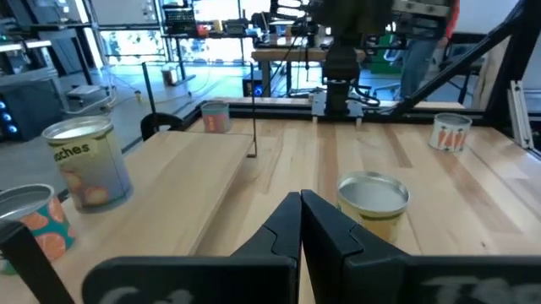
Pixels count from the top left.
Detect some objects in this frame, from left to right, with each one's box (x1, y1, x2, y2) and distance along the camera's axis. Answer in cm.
wooden board: [0, 132, 252, 304]; 37.7 cm
black computer tower: [0, 81, 63, 141]; 249.7 cm
white carrot can: [42, 117, 132, 212]; 28.8 cm
wooden board: [197, 120, 541, 256]; 39.7 cm
teal grapefruit can: [201, 101, 231, 133]; 61.3 cm
yellow tin can: [337, 172, 410, 243]; 24.7 cm
white carrot can: [429, 113, 473, 152]; 50.9 cm

